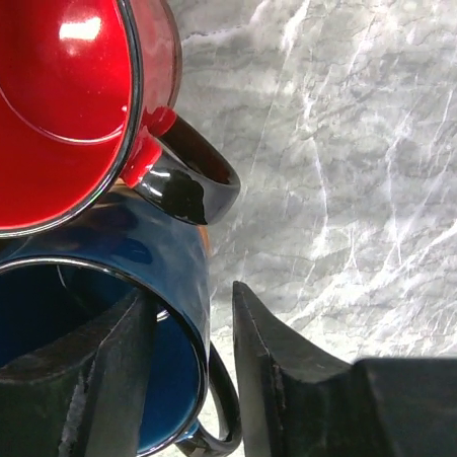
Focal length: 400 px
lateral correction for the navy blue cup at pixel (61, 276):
left
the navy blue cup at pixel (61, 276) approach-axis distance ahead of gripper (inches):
1.3
